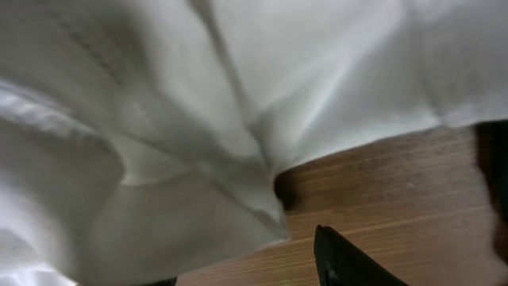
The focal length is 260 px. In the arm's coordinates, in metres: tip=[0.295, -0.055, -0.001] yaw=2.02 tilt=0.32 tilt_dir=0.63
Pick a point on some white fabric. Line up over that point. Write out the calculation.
White fabric: at (175, 98)
Going straight down, the gripper lands at: (249, 214)
Error right in the image ≈ -0.020 m
Error up in the image ≈ 0.052 m
Image right, in the arm's axes = (cos(yaw), sin(yaw)) = (cos(2.02), sin(2.02)) = (-0.434, 0.901)
Image up, in the arm's axes = (-sin(yaw), cos(yaw)) = (-0.901, -0.434)
Move = error right × image right + error up × image up = -0.020 × (-0.434, 0.901) + 0.052 × (-0.901, -0.434) = (-0.038, -0.041) m
Goal = tip + move = (0.295, -0.055) + (-0.038, -0.041) = (0.257, -0.096) m
Distance to move = √((-0.038)² + (-0.041)²) = 0.056 m
Lined up to begin with (within 0.02 m)? 0.056 ≥ 0.02, so no
